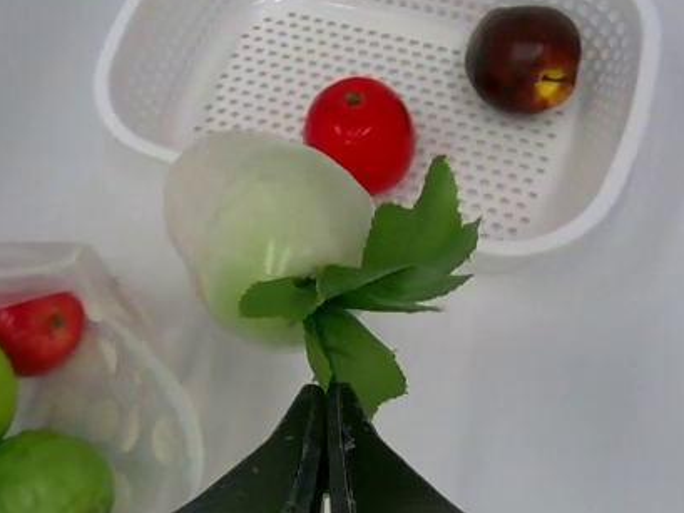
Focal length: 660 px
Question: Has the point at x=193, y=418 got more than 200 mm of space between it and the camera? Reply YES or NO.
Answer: YES

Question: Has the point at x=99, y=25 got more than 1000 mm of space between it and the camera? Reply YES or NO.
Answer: NO

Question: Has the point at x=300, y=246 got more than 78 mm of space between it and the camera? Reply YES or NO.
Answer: YES

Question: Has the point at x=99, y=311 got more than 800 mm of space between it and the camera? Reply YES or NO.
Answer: NO

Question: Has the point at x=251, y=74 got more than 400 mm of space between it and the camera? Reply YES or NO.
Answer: YES

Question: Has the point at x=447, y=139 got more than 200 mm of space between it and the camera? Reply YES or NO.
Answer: YES

